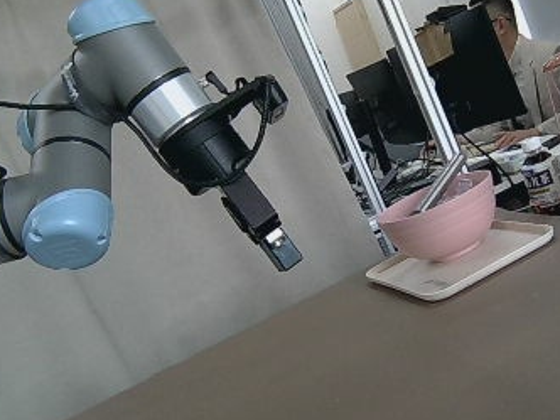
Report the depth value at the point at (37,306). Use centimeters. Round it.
190 cm
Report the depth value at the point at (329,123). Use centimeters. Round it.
212 cm
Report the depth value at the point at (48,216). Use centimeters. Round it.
65 cm
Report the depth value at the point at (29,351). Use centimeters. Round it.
189 cm
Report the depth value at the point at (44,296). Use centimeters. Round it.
190 cm
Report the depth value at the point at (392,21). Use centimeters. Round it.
139 cm
